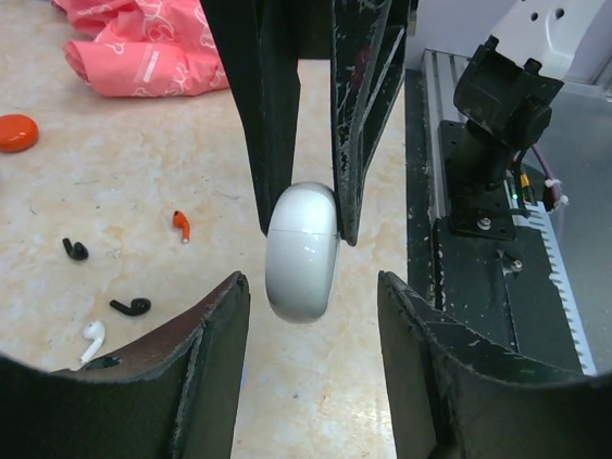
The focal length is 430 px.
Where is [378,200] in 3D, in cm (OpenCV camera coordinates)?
(7.9, -3.2, 46.2)

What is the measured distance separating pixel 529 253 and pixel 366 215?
0.556 ft

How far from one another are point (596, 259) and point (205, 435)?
47.1 cm

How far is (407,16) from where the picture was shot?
0.470ft

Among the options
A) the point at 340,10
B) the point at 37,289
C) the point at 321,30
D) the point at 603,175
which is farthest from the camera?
the point at 603,175

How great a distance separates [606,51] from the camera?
25.87 inches

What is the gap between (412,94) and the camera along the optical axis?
2.091 feet

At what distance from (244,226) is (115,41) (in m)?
0.279

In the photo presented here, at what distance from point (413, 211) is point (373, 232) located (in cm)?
6.9

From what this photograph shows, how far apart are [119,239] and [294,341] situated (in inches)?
7.38

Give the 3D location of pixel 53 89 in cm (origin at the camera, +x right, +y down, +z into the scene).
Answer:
(-31.6, -17.6, 53.0)

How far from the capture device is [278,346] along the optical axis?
13.37 inches

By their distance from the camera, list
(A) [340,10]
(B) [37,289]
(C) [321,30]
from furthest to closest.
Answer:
(B) [37,289]
(C) [321,30]
(A) [340,10]

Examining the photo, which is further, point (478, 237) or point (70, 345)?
point (478, 237)

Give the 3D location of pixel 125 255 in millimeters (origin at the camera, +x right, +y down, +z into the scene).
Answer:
(-161, 23, 380)

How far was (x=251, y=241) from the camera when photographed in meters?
0.406

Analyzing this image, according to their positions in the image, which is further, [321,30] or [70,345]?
[70,345]

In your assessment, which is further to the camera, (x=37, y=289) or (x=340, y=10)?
(x=37, y=289)

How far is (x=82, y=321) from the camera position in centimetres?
33.5

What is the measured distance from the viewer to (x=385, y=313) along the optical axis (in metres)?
0.128

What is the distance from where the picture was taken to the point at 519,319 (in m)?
0.373

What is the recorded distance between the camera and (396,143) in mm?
531

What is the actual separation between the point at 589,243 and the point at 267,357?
1.193 feet
